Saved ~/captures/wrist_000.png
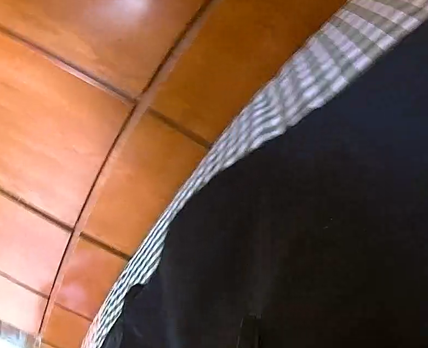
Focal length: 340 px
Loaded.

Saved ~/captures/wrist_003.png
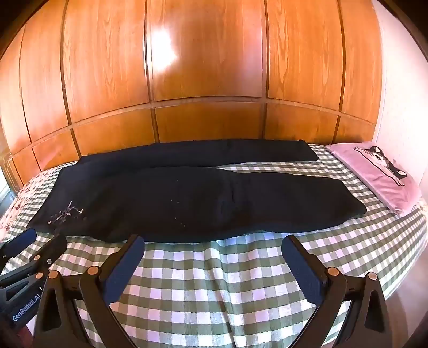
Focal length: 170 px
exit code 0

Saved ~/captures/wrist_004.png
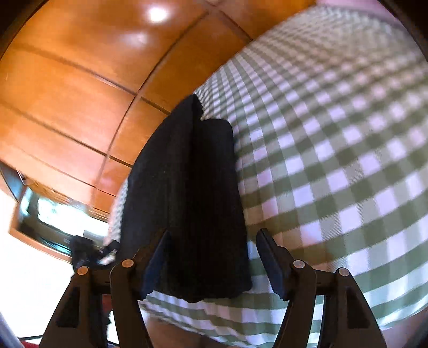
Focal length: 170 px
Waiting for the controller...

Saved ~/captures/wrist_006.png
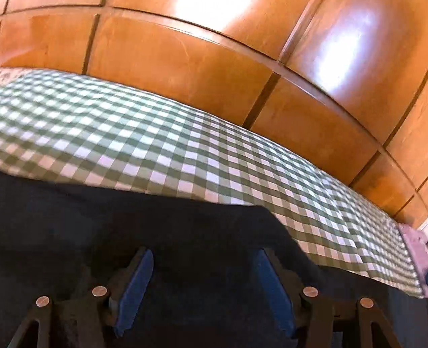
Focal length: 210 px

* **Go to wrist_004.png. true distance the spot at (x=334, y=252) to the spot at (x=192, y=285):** 102 millimetres
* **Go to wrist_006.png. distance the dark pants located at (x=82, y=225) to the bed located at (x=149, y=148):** 129 millimetres
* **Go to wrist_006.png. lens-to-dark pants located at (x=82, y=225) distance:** 120 millimetres
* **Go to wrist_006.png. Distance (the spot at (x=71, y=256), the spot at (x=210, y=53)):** 394 millimetres
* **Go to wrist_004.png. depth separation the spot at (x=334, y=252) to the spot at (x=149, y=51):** 276 millimetres
